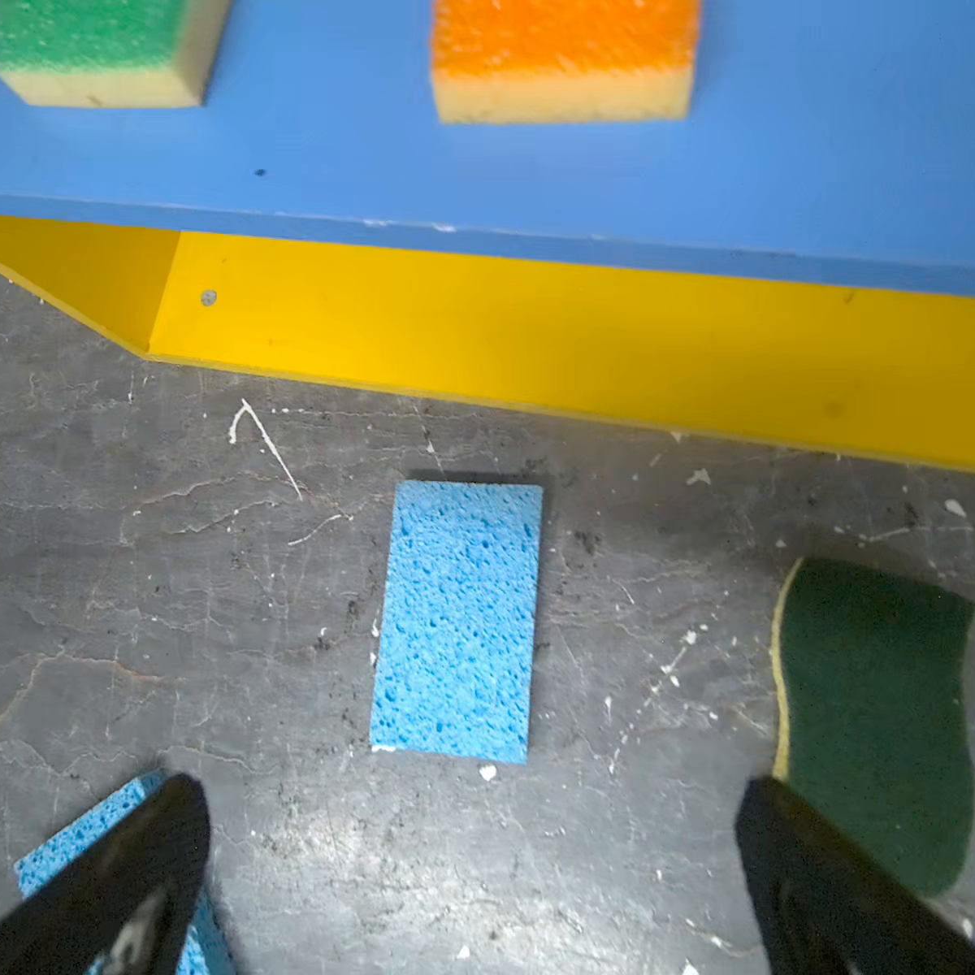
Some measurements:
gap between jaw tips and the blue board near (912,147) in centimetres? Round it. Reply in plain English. It's 18 cm.
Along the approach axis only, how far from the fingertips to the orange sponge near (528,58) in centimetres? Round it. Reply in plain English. Roughly 11 cm.
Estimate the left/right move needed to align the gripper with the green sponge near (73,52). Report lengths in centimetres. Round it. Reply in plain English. Something like 12 cm to the left.
